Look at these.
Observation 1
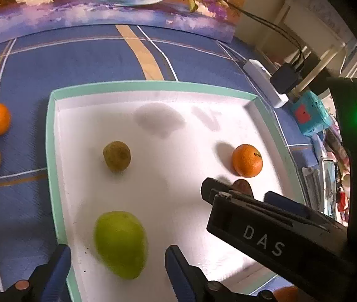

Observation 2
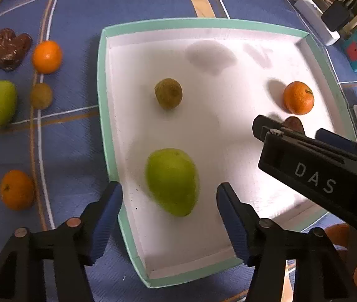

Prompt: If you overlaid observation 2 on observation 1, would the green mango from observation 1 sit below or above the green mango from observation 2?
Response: below

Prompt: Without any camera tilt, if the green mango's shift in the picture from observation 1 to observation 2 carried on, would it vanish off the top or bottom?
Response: top

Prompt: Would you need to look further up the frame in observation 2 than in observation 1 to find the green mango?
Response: yes

